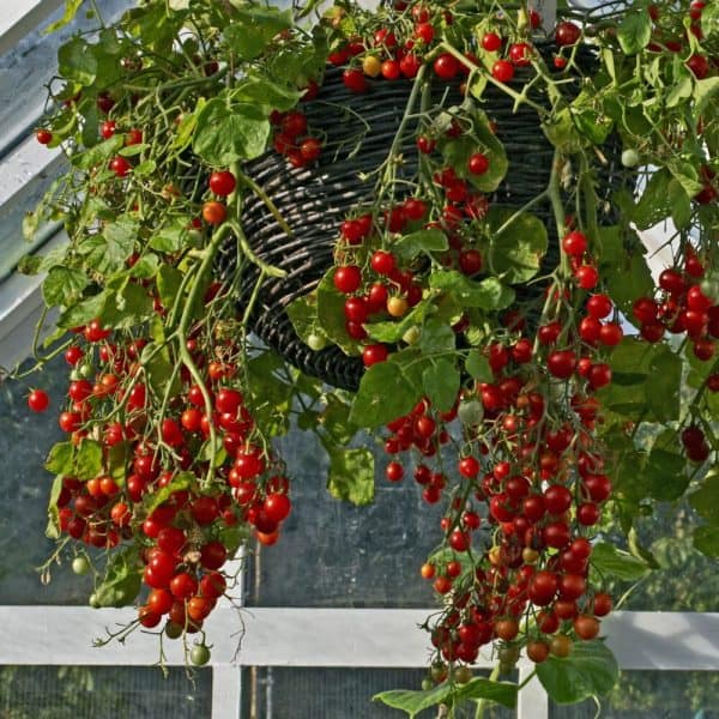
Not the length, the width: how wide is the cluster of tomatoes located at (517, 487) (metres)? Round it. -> 0.17
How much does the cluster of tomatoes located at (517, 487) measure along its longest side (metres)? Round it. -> 0.35
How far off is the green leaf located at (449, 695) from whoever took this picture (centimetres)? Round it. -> 172
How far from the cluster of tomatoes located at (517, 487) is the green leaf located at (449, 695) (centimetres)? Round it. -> 23
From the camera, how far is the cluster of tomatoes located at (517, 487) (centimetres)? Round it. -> 158
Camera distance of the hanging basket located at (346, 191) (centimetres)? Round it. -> 174
